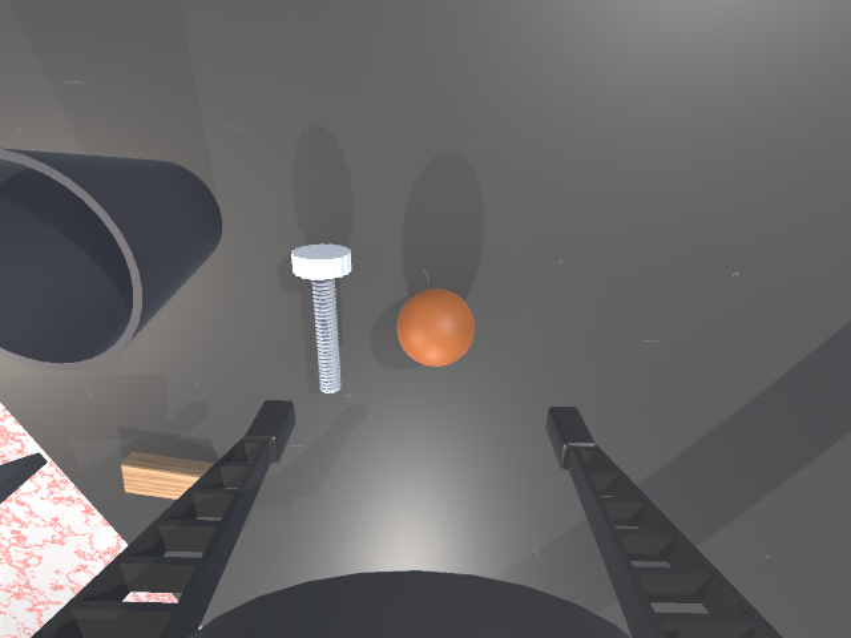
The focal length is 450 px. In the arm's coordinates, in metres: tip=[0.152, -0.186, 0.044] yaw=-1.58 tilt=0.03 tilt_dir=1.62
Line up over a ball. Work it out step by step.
Ball: at (435, 327)
Where the gripper would land: (430, 278)
Error right in the image ≈ 0.004 m
Error up in the image ≈ -0.011 m
Image right, in the arm's axes = (cos(yaw), sin(yaw)) = (cos(-1.58), sin(-1.58)) = (-0.009, -1.000)
Image up, in the arm's axes = (-sin(yaw), cos(yaw)) = (1.000, -0.009)
Move = error right × image right + error up × image up = 0.004 × (-0.009, -1.000) + (-0.011) × (1.000, -0.009) = (-0.011, -0.004) m
Target = tip + move = (0.152, -0.186) + (-0.011, -0.004) = (0.141, -0.190) m
Distance to move = √((-0.011)² + (-0.004)²) = 0.012 m
Lined up before the move (within 0.02 m)? 0.012 < 0.02, so yes
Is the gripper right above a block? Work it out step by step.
Block: at (160, 475)
Where the gripper would land: (430, 278)
Error right in the image ≈ -0.169 m
Error up in the image ≈ -0.133 m
Image right, in the arm's axes = (cos(yaw), sin(yaw)) = (cos(-1.58), sin(-1.58)) = (-0.009, -1.000)
Image up, in the arm's axes = (-sin(yaw), cos(yaw)) = (1.000, -0.009)
Move = error right × image right + error up × image up = -0.169 × (-0.009, -1.000) + (-0.133) × (1.000, -0.009) = (-0.131, 0.170) m
Target = tip + move = (0.152, -0.186) + (-0.131, 0.170) = (0.021, -0.016) m
Distance to move = √((-0.131)² + 0.170²) = 0.215 m
Lined up (within 0.02 m)? 0.215 ≥ 0.02, so no
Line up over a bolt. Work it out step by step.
Bolt: at (327, 269)
Where the gripper would land: (430, 278)
Error right in the image ≈ -0.048 m
Error up in the image ≈ 0.013 m
Image right, in the arm's axes = (cos(yaw), sin(yaw)) = (cos(-1.58), sin(-1.58)) = (-0.009, -1.000)
Image up, in the arm's axes = (-sin(yaw), cos(yaw)) = (1.000, -0.009)
Move = error right × image right + error up × image up = -0.048 × (-0.009, -1.000) + 0.013 × (1.000, -0.009) = (0.013, 0.048) m
Target = tip + move = (0.152, -0.186) + (0.013, 0.048) = (0.165, -0.138) m
Distance to move = √(0.013² + 0.048²) = 0.050 m
Lined up before the move (within 0.02 m)? 0.050 ≥ 0.02, so no
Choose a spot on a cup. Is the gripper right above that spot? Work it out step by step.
Cup: at (80, 258)
Where the gripper would land: (430, 278)
Error right in the image ≈ -0.160 m
Error up in the image ≈ 0.017 m
Image right, in the arm's axes = (cos(yaw), sin(yaw)) = (cos(-1.58), sin(-1.58)) = (-0.009, -1.000)
Image up, in the arm's axes = (-sin(yaw), cos(yaw)) = (1.000, -0.009)
Move = error right × image right + error up × image up = -0.160 × (-0.009, -1.000) + 0.017 × (1.000, -0.009) = (0.018, 0.160) m
Target = tip + move = (0.152, -0.186) + (0.018, 0.160) = (0.170, -0.026) m
Distance to move = √(0.018² + 0.160²) = 0.161 m
Lined up (within 0.02 m)? 0.161 ≥ 0.02, so no
